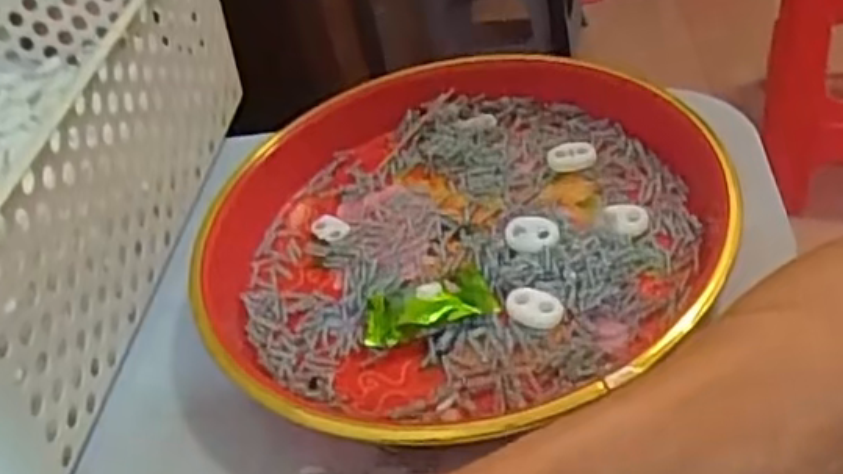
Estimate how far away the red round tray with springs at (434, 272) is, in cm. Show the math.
Edges: (194, 248), (737, 248)
Actual span ≈ 23.2 cm
Span in pixels = 737 − 194 = 543 px
Focal length ≈ 930 px
Distance = focal length × actual span ÷ span in pixels = 930 × 23.2 ÷ 543 = 39.7 cm
